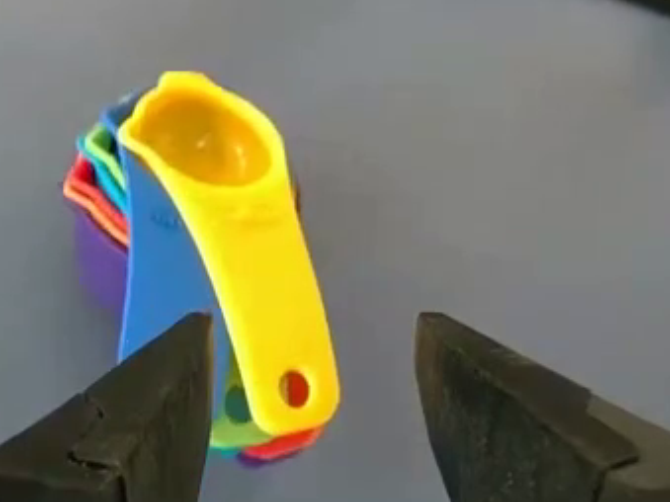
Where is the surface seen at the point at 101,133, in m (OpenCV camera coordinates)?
(-0.080, -0.040, 0.211)

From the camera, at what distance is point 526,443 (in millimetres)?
74

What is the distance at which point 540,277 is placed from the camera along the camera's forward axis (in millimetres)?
343

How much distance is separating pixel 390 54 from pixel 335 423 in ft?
0.898

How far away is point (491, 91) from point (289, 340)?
0.319 m

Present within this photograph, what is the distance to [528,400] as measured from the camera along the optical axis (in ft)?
0.251

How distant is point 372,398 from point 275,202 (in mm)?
102

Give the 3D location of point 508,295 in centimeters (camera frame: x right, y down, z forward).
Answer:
(8.4, 2.1, 32.6)

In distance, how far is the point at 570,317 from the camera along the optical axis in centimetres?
33.2

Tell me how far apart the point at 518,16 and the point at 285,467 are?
43.7 cm

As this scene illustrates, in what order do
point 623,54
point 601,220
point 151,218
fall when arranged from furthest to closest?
point 623,54, point 601,220, point 151,218

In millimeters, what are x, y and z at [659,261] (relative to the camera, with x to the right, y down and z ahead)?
(183, 6, 388)

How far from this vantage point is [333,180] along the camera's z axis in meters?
0.337

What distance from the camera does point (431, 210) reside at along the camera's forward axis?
13.70 inches

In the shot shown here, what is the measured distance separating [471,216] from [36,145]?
226 mm

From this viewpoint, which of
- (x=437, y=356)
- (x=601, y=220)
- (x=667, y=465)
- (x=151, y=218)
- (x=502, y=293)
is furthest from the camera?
(x=601, y=220)

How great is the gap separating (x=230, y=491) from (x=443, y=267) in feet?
0.506

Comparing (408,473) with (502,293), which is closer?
(408,473)

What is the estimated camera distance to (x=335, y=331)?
0.277 m

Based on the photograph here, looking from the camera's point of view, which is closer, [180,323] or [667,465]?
[667,465]

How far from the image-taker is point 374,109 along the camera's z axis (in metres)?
0.389

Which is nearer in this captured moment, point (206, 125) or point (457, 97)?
point (206, 125)

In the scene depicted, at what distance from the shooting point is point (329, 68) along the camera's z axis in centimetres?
40.0
